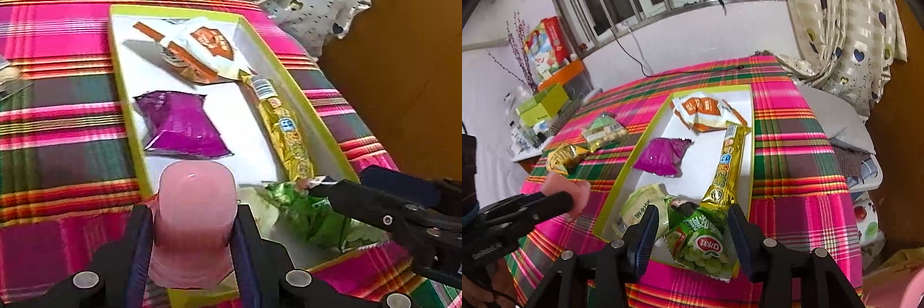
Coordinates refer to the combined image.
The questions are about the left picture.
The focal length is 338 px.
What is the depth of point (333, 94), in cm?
36.7
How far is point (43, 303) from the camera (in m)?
0.07
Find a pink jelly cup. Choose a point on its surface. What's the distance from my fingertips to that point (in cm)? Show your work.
Where the fingertips would meet: pixel (186, 218), depth ≈ 13.1 cm
Pink jelly cup: pixel (198, 195), depth ≈ 10.1 cm
Forward = object depth - fingertip depth = 10.1 - 13.1 = -3.0 cm
Right of the fingertips ≈ 0.4 cm
Down from the fingertips ≈ -1.5 cm
Total distance = √(forward² + right² + down²) = √((-3.0)² + 0.4² + (-1.5)²) = 3.4 cm
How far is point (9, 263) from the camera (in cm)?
16.3
